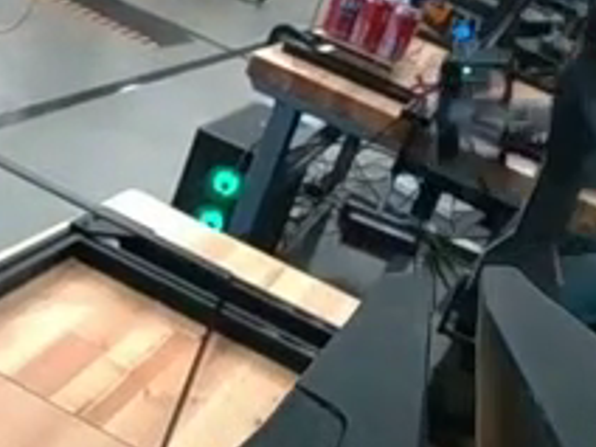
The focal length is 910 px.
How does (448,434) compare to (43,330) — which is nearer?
(448,434)

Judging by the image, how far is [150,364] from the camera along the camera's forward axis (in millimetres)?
751

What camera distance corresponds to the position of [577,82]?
1.346ft

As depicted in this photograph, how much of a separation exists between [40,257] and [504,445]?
0.771 metres

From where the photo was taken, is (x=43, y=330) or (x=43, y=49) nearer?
(x=43, y=330)

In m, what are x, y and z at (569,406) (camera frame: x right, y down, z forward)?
(0.021, 0.014, 0.070)

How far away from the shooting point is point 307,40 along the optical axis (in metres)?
1.984

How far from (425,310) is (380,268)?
2901 millimetres

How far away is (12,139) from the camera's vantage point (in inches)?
130.82

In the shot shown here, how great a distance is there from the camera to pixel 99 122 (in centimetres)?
378.2

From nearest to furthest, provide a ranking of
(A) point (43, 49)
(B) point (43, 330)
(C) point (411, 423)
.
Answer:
(C) point (411, 423) < (B) point (43, 330) < (A) point (43, 49)

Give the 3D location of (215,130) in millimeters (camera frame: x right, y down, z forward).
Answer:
(-227, -261, 2543)

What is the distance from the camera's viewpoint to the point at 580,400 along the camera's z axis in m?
0.071

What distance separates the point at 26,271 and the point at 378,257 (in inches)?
87.83

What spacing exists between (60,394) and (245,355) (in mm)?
184

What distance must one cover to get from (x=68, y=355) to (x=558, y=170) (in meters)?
0.441

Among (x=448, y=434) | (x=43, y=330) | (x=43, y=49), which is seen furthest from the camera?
(x=43, y=49)

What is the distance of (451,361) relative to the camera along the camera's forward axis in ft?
0.306

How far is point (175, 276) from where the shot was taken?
85.8cm

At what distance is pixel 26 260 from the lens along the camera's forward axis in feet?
2.624

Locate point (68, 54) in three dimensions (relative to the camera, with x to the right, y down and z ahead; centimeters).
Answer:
(-109.5, -81.5, 439.1)
